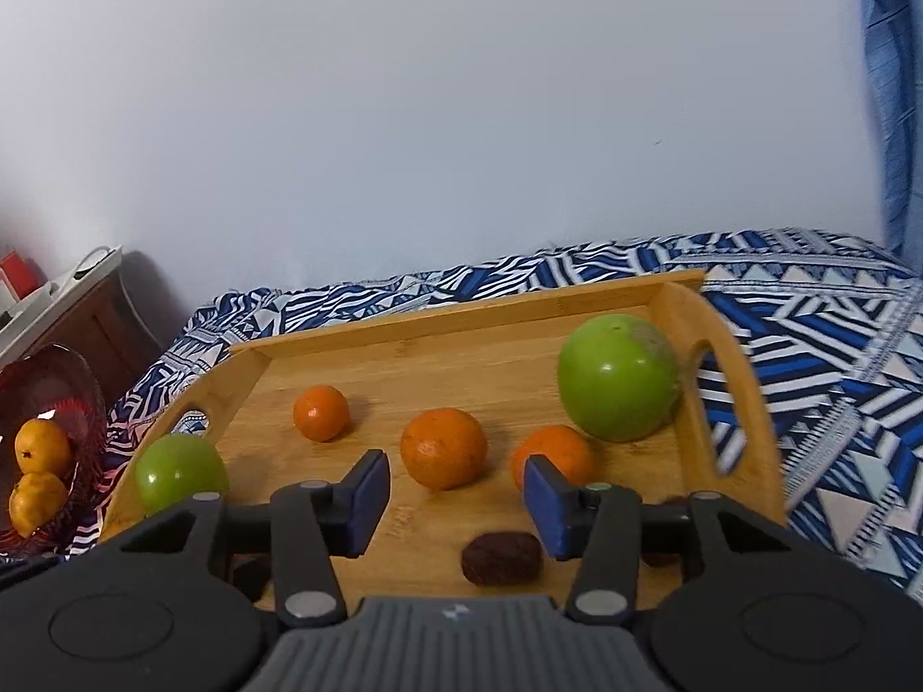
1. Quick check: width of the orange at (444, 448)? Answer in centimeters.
Approx. 4.1 cm.
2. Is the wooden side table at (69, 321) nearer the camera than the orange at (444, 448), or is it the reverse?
The orange.
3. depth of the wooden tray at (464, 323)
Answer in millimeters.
Approx. 340 mm.
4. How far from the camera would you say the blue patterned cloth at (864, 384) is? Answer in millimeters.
Approx. 211 mm.
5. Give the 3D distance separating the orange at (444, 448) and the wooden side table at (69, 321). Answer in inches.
Approx. 22.0 in.
